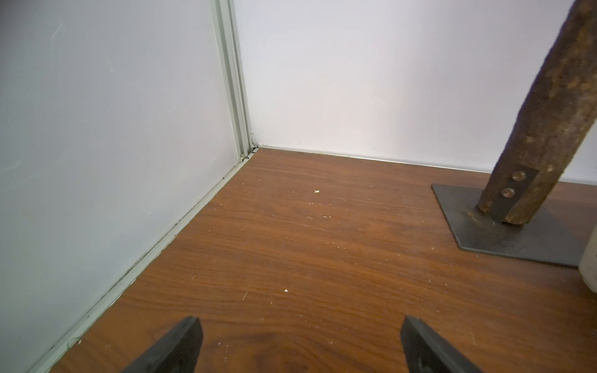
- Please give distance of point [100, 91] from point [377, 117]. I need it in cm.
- 43.8 centimeters
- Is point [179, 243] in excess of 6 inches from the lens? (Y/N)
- Y
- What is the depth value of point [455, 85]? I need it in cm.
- 37.1 centimeters
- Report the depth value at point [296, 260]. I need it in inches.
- 9.6 inches
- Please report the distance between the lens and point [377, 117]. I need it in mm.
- 439 millimeters
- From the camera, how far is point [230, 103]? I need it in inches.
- 17.7 inches
